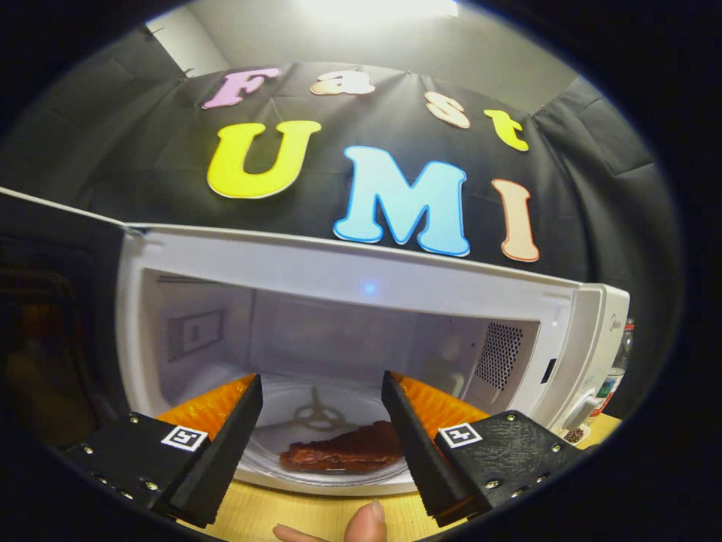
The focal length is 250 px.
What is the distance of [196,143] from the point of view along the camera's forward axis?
0.538 metres

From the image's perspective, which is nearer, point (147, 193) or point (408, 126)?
point (147, 193)

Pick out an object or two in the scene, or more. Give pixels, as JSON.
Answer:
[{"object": "vent grille", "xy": [502, 354]}, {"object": "bottle", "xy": [617, 369]}, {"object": "glass turntable plate", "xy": [317, 421]}, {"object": "knob", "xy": [580, 412]}, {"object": "open microwave", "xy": [361, 317]}, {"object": "food", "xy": [343, 450]}]

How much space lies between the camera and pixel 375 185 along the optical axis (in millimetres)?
577

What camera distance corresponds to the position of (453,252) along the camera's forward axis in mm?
574

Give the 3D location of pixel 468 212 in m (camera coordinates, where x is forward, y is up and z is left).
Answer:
(0.605, 0.179, -0.292)

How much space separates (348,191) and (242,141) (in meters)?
0.368

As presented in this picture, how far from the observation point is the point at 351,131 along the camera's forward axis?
24.01 inches

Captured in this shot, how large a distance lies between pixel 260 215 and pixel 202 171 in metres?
0.260

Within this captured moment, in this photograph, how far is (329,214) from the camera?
0.547 meters

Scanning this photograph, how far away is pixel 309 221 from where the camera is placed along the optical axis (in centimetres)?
53.8

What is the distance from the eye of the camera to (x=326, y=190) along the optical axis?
21.95 inches

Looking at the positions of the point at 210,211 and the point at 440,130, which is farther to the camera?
the point at 440,130

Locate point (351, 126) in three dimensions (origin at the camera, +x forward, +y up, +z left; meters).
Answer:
(0.615, 0.490, 0.009)

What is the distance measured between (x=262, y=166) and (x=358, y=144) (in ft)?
0.886

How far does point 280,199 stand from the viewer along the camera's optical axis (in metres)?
0.539

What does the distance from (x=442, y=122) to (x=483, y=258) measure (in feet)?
1.855
